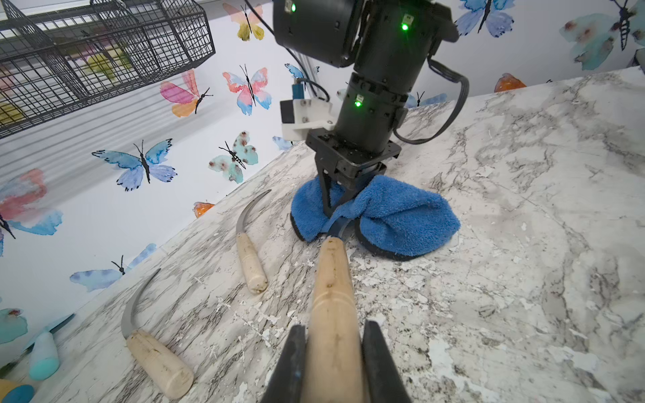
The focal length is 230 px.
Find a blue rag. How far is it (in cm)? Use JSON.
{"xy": [406, 221], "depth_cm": 22.7}
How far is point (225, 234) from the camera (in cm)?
42.0
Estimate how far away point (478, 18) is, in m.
0.480
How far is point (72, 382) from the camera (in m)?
0.271
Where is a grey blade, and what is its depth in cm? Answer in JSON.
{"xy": [128, 322], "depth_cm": 31.2}
